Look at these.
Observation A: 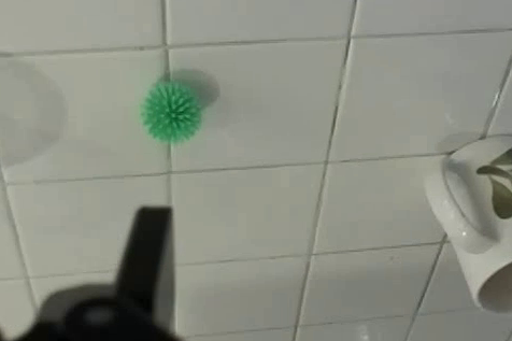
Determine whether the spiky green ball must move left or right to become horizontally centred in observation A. right
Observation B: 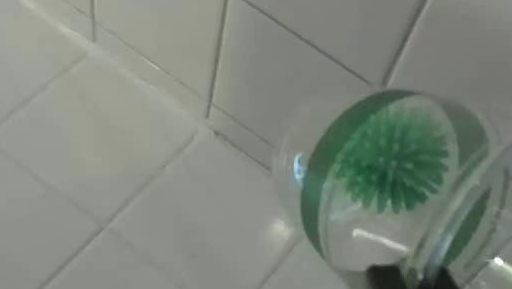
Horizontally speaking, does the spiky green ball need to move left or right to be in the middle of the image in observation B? left
